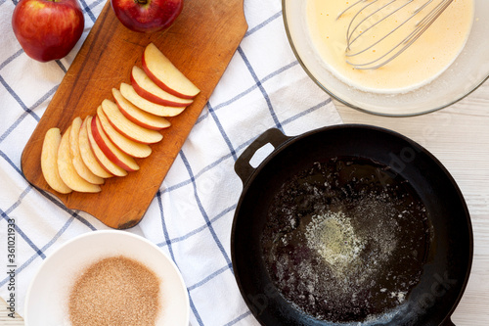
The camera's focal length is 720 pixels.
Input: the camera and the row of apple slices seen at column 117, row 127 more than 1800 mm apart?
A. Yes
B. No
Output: B
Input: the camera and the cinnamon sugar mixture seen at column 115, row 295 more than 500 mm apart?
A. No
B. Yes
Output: B
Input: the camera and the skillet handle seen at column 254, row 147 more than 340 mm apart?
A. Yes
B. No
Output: A
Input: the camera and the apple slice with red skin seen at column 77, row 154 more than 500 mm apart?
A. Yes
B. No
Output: A
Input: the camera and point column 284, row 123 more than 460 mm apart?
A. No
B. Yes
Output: B
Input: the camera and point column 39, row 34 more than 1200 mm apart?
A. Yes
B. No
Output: B
